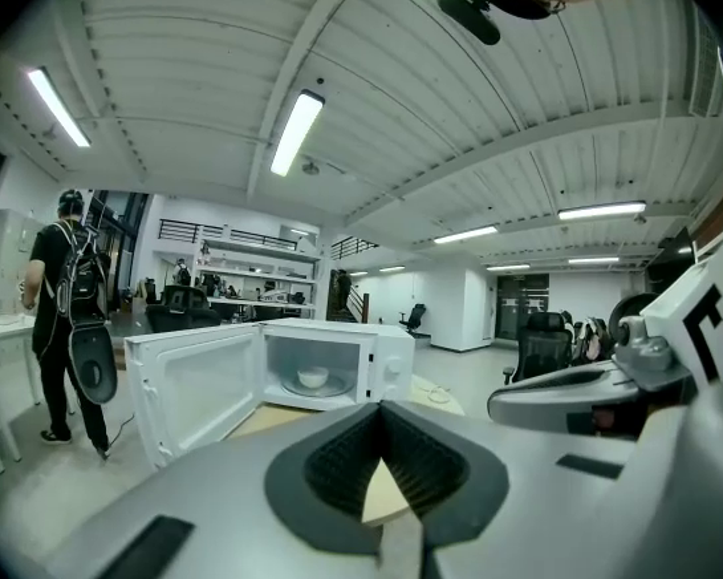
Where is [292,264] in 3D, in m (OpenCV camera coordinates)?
(-1.248, -0.449, 3.540)

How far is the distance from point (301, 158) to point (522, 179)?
2804 mm

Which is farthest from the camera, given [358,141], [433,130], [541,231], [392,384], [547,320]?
[541,231]

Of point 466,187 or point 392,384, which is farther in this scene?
point 466,187

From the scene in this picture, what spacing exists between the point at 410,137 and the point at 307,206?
2.281 meters

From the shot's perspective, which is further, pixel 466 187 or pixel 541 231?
pixel 541 231

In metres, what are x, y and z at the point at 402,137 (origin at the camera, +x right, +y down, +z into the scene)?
(0.408, -1.630, 1.827)

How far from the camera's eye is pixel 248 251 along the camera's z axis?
291.8 cm

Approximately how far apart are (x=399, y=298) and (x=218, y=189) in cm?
483.2

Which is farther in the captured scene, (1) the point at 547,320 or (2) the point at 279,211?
(2) the point at 279,211

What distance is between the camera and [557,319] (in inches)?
53.15

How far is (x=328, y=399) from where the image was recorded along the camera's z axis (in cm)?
53.7

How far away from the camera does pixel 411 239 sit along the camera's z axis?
15.232 feet

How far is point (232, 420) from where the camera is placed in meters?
0.392

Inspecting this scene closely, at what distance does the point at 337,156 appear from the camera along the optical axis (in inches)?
86.49

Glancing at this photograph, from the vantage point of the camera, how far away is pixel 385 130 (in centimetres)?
175.8

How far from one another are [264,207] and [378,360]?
3534mm

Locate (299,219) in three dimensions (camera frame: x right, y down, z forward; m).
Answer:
(-1.135, -1.266, 3.490)

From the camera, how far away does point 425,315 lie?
5.261 metres

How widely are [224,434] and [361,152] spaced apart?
264.5 cm

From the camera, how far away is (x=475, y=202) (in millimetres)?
2802

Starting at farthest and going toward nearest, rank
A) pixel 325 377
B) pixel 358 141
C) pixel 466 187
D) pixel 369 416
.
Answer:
pixel 466 187 → pixel 358 141 → pixel 325 377 → pixel 369 416

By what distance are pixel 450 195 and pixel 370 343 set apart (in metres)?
3.047
